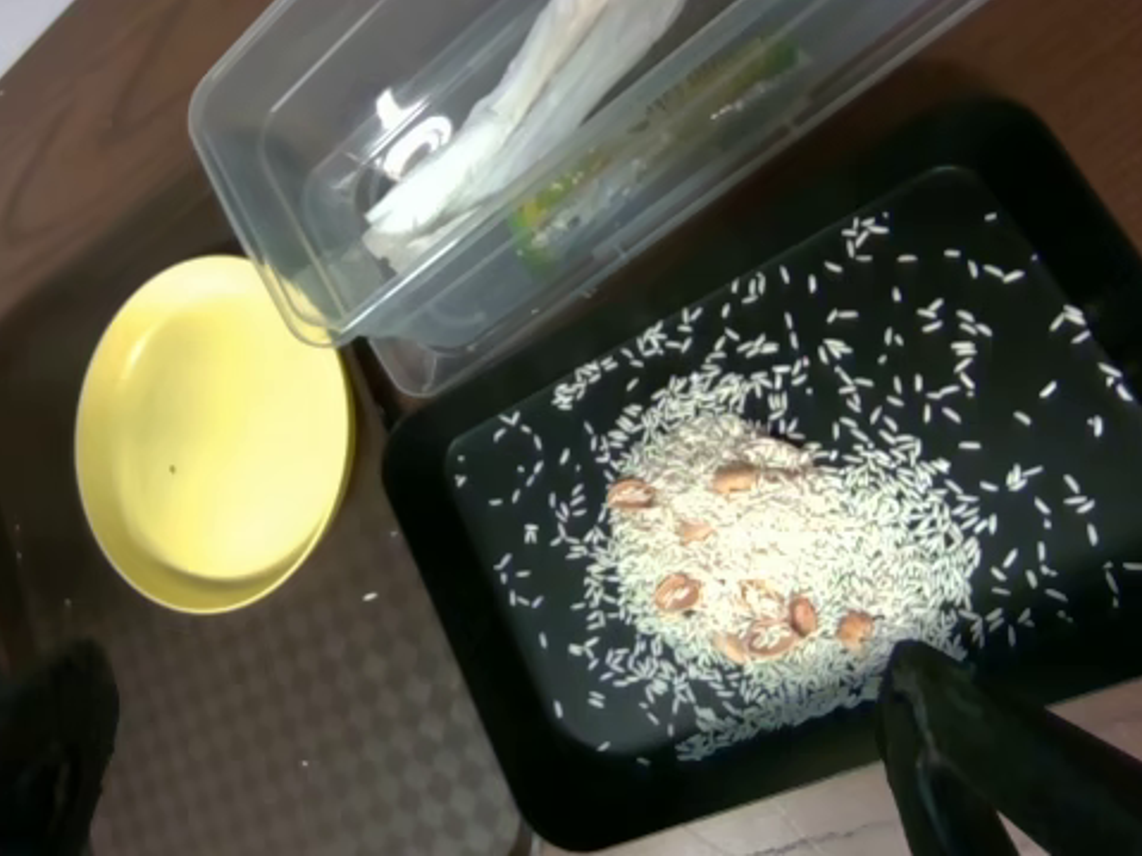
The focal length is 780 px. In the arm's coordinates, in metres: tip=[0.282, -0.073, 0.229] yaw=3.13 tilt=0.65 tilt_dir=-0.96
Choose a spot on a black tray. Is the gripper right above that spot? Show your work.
Black tray: pixel (597, 799)
Going straight down, the gripper lands at: (729, 558)
Gap right in the image ≈ -0.055 m
Gap up in the image ≈ -0.101 m
Image right, in the arm's axes = (cos(yaw), sin(yaw)) = (cos(3.13), sin(3.13)) = (-1.000, 0.012)
Image up, in the arm's axes = (-sin(yaw), cos(yaw)) = (-0.012, -1.000)
Move = gap right · image right + gap up · image up = -0.055 · (-1.000, 0.012) + (-0.101) · (-0.012, -1.000) = (0.056, 0.100) m
New position = tip + move = (0.282, -0.073) + (0.056, 0.100) = (0.338, 0.027) m
Distance to move = √(0.056² + 0.100²) = 0.115 m
Lined up (within 0.02 m)? 0.115 ≥ 0.02, so no
